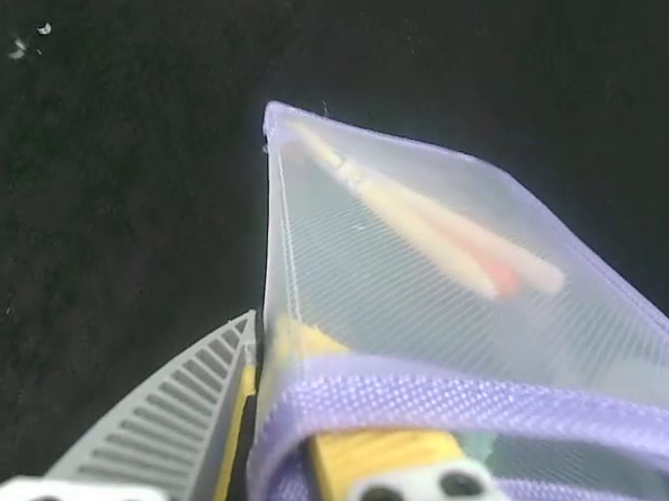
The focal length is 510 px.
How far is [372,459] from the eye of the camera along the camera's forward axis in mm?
83

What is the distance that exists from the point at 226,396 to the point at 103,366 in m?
0.185

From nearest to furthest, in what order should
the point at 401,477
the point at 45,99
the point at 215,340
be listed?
the point at 401,477
the point at 215,340
the point at 45,99

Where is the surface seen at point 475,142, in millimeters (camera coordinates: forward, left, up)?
(294, -80, 61)

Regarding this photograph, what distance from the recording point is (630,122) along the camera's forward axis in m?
0.313

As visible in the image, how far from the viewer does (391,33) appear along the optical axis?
0.281 meters

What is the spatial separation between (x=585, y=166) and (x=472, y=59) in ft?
0.304

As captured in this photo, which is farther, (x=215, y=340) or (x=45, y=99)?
(x=45, y=99)

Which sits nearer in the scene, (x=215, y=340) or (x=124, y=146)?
(x=215, y=340)

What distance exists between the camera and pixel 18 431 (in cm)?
25.2

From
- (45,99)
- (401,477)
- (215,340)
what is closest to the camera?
(401,477)

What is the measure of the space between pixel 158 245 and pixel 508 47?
223mm

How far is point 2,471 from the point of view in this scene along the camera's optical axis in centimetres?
25.0

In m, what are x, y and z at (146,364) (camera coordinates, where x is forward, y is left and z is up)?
(0.264, 0.097, -0.059)

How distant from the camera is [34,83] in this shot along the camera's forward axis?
24.5 cm

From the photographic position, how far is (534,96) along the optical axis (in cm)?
29.9

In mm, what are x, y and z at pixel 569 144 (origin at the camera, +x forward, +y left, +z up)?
(306, -137, 62)

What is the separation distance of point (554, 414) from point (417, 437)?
1.14 inches

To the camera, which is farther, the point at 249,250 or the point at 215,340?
the point at 249,250

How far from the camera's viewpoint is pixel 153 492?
0.241ft

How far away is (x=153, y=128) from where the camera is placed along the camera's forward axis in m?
0.258

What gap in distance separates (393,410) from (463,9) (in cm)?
26.2
